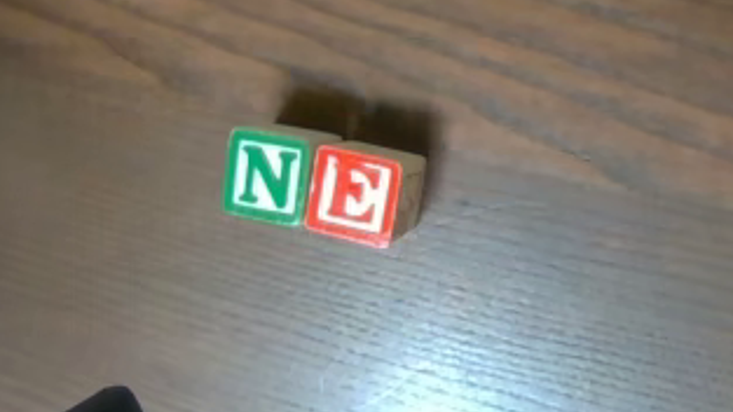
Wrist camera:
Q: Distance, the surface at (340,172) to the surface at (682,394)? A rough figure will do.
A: 14 centimetres.
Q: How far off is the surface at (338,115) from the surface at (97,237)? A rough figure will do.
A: 11 centimetres.
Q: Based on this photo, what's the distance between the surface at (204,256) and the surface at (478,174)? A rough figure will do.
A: 11 centimetres.
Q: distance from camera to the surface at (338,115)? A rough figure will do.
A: 29 centimetres.
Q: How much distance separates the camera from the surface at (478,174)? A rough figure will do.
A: 27 centimetres.
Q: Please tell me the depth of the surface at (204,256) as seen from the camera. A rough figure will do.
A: 32 centimetres.
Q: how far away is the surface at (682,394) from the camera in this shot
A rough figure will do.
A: 26 centimetres.
